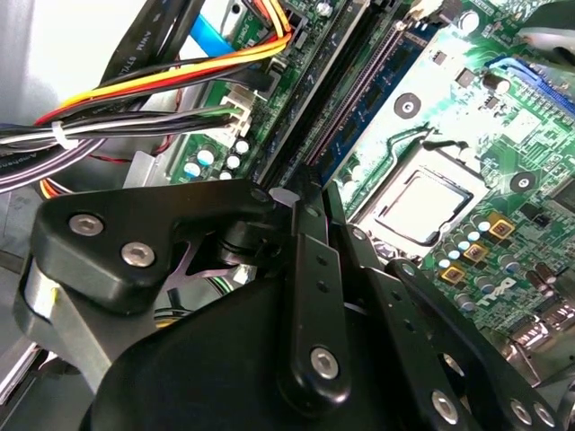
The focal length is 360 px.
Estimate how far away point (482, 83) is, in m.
0.153
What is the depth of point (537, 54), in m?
0.130
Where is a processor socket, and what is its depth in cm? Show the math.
Location: (426, 197)
Edges: (385, 242), (458, 161)
Size in the image = √((458 - 385)² + (242 - 161)²) = 109 px
Physical size ≈ 5.5 cm
Distance from the camera = focal length × physical size / size in the image = 360 × 5.5 / 109 = 18.2 cm
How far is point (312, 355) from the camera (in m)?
0.065
